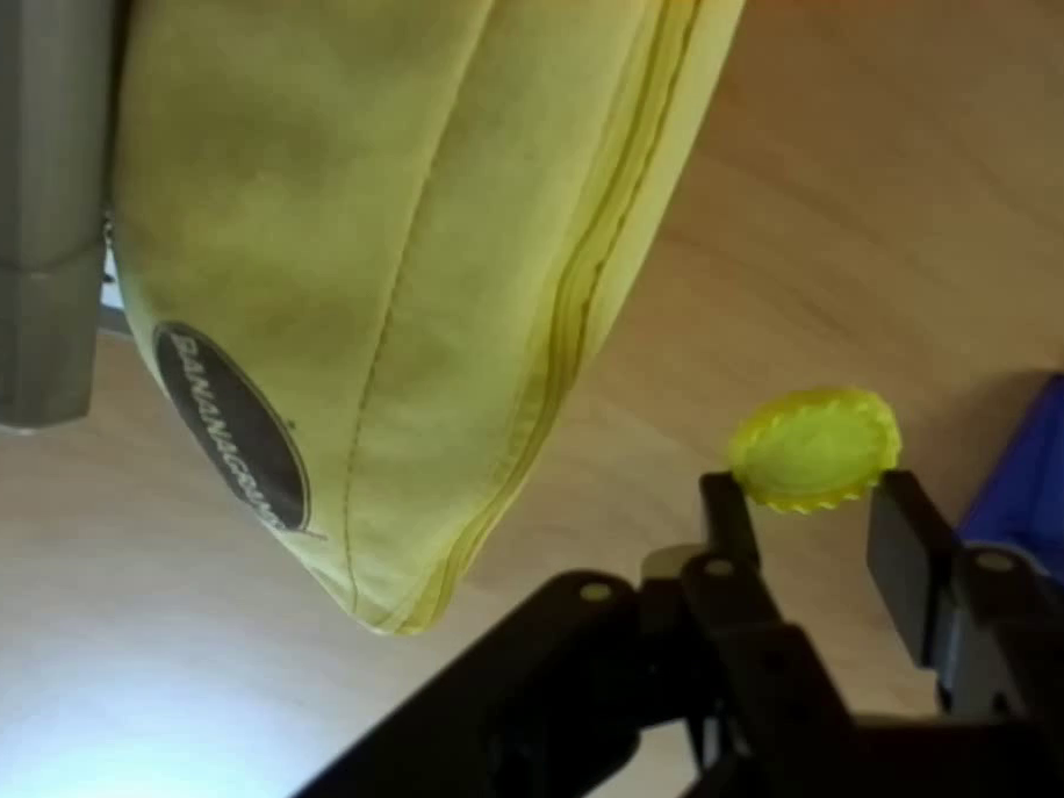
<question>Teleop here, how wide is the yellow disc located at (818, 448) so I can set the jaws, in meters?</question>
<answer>The yellow disc located at (818, 448): about 0.033 m.</answer>
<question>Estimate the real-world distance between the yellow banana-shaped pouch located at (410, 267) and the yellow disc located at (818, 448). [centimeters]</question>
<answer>It's about 7.9 cm.</answer>
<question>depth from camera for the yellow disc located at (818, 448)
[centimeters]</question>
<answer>Roughly 15.9 cm from the viewpoint.</answer>
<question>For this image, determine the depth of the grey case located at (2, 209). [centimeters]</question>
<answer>12.4 cm or so.</answer>
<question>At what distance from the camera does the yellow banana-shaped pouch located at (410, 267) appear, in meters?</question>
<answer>0.139 m from the camera.</answer>
